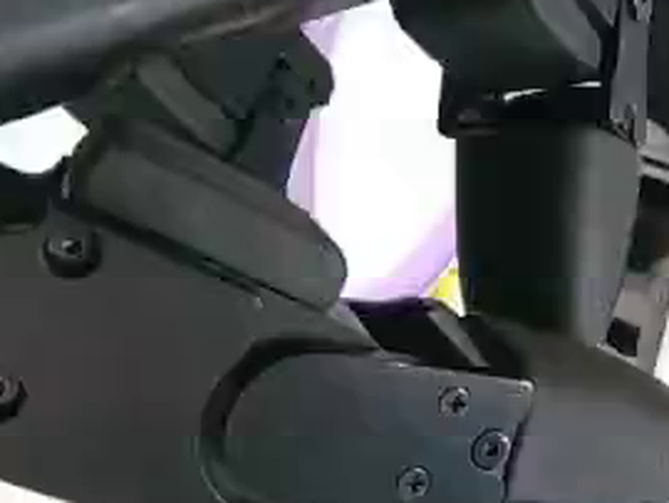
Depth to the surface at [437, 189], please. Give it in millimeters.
469
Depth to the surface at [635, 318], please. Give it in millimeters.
1404
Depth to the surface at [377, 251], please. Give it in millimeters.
426
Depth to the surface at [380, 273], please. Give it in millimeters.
438
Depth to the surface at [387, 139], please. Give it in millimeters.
404
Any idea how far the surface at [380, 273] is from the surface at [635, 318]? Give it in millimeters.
1058
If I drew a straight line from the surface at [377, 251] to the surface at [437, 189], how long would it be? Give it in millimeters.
60
